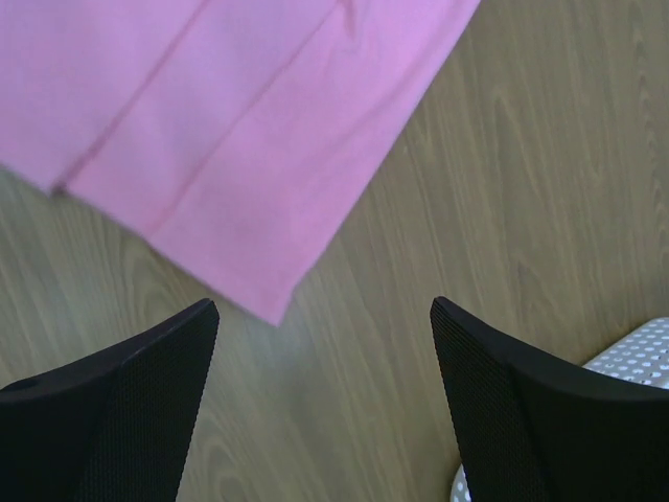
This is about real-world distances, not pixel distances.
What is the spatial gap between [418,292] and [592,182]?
20.7 cm

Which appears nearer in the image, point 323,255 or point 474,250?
point 323,255

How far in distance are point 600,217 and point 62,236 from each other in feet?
1.414

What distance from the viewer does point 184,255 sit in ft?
0.814

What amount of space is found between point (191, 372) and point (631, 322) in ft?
1.494

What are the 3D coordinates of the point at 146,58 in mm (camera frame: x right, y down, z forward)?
(-107, -110, 231)

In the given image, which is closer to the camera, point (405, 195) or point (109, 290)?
point (109, 290)

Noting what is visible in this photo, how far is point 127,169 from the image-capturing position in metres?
0.232

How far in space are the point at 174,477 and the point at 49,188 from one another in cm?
18.2

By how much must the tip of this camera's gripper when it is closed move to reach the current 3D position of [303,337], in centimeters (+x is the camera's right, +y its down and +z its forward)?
(-1.7, 3.7, 13.3)

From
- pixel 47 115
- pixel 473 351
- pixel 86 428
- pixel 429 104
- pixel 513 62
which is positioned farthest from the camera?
pixel 513 62

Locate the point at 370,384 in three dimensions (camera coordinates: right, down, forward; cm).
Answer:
(2.5, 9.6, 30.6)

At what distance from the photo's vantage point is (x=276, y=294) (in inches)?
10.71

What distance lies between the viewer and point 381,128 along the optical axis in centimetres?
29.0

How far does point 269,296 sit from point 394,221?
0.344ft

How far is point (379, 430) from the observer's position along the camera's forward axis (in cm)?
31.3

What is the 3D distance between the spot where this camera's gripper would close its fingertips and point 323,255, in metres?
0.135

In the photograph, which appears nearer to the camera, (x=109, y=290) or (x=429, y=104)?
(x=109, y=290)

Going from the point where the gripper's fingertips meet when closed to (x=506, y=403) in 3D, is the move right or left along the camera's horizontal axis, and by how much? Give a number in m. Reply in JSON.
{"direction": "right", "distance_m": 0.040}

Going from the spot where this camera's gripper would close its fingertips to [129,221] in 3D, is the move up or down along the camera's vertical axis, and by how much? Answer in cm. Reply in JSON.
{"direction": "up", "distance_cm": 3.8}

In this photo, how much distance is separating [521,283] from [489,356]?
0.950 feet

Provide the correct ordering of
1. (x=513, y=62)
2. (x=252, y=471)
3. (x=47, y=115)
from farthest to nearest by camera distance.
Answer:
1. (x=513, y=62)
2. (x=252, y=471)
3. (x=47, y=115)

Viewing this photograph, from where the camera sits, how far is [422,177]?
0.306 meters

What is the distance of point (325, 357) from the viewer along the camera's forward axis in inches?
11.42

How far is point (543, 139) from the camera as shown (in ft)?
1.144

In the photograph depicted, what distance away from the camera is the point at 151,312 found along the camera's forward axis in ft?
0.801

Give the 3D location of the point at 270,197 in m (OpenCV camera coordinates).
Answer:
(-0.042, -0.036, 0.265)
